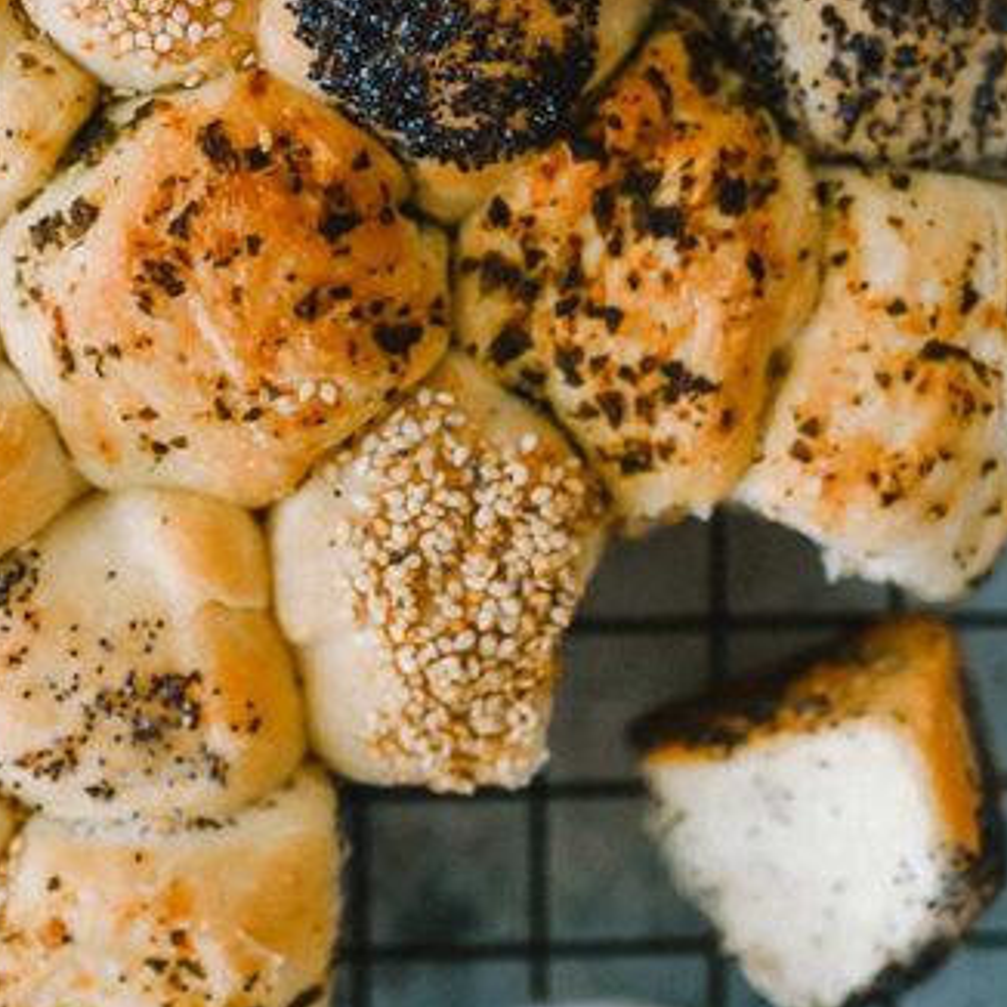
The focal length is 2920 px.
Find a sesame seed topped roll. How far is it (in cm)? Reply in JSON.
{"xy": [647, 276], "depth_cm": 41.0}
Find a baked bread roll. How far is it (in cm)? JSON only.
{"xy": [168, 196], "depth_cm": 40.3}
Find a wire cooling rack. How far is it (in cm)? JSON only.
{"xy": [579, 820], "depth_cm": 51.4}
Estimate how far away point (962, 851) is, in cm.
45.2
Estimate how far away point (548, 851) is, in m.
0.514
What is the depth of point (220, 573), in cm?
41.6
